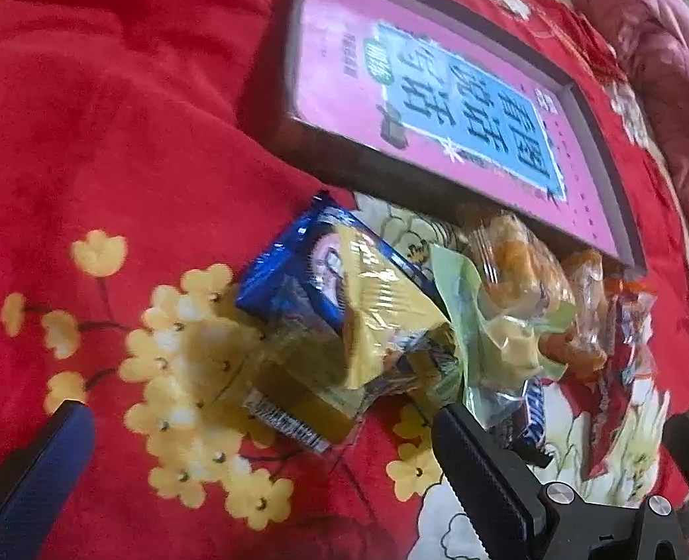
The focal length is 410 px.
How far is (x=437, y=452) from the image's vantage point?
111 mm

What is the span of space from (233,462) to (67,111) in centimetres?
15.4

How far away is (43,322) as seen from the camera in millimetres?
110

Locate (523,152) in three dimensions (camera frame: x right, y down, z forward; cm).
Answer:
(14.1, -9.6, 28.3)

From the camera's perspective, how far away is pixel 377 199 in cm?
19.0

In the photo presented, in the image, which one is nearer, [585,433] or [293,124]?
[293,124]

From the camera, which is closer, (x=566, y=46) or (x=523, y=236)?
(x=523, y=236)

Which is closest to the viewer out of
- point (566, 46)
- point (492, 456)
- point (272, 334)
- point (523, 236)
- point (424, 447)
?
point (492, 456)

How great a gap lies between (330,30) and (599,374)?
28.0 cm

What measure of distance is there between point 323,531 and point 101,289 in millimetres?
114

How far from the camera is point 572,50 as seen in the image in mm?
455

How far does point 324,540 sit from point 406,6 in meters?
0.377

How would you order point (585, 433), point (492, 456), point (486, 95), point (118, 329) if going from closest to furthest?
point (492, 456)
point (118, 329)
point (585, 433)
point (486, 95)

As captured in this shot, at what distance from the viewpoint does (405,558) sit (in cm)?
14.2

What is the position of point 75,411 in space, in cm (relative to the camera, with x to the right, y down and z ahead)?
(-6.7, 3.4, 8.4)

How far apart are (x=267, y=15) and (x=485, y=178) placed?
16.9 cm

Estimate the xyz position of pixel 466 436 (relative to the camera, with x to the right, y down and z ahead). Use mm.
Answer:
(33, 39, 97)

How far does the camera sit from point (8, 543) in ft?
0.146

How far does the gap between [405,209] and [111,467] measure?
0.167 meters

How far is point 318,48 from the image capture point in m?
0.224

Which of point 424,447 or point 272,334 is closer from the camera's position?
point 272,334

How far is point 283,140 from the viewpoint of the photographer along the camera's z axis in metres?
0.164

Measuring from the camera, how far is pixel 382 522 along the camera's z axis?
0.449 ft
